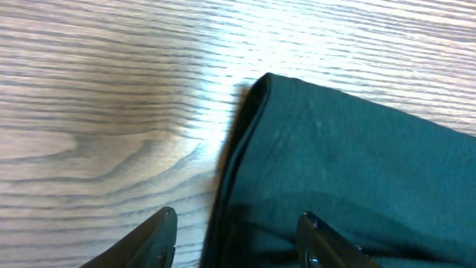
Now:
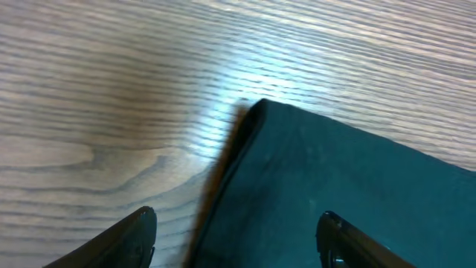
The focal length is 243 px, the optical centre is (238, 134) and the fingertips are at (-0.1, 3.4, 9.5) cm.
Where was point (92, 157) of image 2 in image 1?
[76, 145]
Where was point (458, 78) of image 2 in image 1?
[454, 41]
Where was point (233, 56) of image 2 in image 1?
[214, 31]
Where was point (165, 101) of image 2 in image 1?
[146, 83]
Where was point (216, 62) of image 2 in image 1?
[196, 39]
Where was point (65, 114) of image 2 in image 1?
[44, 102]
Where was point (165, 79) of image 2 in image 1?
[144, 60]
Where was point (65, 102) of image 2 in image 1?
[42, 90]
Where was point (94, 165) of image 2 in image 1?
[78, 153]
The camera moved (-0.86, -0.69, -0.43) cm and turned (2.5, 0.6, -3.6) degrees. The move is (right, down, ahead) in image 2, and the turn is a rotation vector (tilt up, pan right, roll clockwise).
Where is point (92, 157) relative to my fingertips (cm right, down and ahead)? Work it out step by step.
Same point in image 1: (76, 145)
Lens distortion: small
Without the rotation = (76, 145) rotated by (-2.5, -0.6, 3.6) degrees = (71, 145)
Shift in x = 71 − 92 = -21 px
Pixels from centre = 71 − 238 = -167 px
Depth = (focal length × move right − pixels from centre × move ahead) / shift = (243 × (-0.86) − (-167) × (-0.43)) / (-21) = (-208.98 − 71.81) / (-21) = -280.79 / (-21) = 13.4 cm
Right of the camera ≈ -8.2 cm
Down from the camera ≈ 1.3 cm
From the fingertips = (right, down, depth) − fingertips = (-8.2, 1.3, 13.4) − (-0.1, 3.4, 9.5) = (-8.1, -2.1, 3.9) cm
Between the fingers? no
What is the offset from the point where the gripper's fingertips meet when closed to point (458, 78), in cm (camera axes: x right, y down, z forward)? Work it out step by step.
Same point in image 1: (454, 41)
Lens distortion: small
Without the rotation = (454, 41) rotated by (-2.5, -0.6, 3.6) degrees = (451, 67)
Shift in y = 67 − 78 = -11 px
Pixels from centre = 67 − 134 = -67 px
Depth = (focal length × move down − pixels from centre × move ahead) / shift = (243 × (-0.69) − (-67) × (-0.43)) / (-11) = (-167.67 − 28.81) / (-11) = -196.48 / (-11) = 17.9 cm
Right of the camera ≈ 16.5 cm
Down from the camera ≈ -4.2 cm
From the fingertips = (right, down, depth) − fingertips = (16.5, -4.2, 17.9) − (-0.1, 3.4, 9.5) = (16.6, -7.6, 8.4) cm
Between the fingers? no
